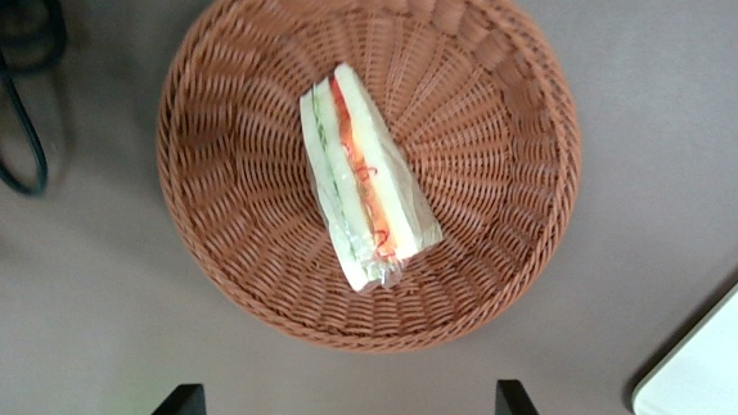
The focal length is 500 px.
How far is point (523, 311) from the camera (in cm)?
45.5
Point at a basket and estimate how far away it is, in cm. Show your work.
Pixel: (514, 103)
Opposite edges: (158, 130), (581, 166)
Size in pixels = √((581 - 158)² + (166 - 130)²) = 425 px
Actual size ≈ 29.1 cm
Depth = focal length · actual size / size in pixels = 500 · 29.1 / 425 = 34.2 cm
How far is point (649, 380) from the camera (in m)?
0.47
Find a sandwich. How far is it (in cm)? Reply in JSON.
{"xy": [365, 194], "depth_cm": 30.8}
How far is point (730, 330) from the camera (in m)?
0.46
